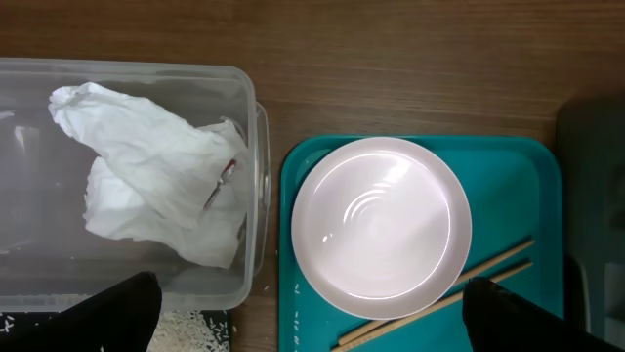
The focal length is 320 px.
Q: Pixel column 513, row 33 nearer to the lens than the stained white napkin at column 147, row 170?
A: no
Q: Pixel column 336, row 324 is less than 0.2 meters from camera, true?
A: no
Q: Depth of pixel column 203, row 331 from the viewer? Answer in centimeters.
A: 33.3 centimeters
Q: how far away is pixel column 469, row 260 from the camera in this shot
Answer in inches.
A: 13.7 inches
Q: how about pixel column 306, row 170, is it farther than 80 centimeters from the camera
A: no
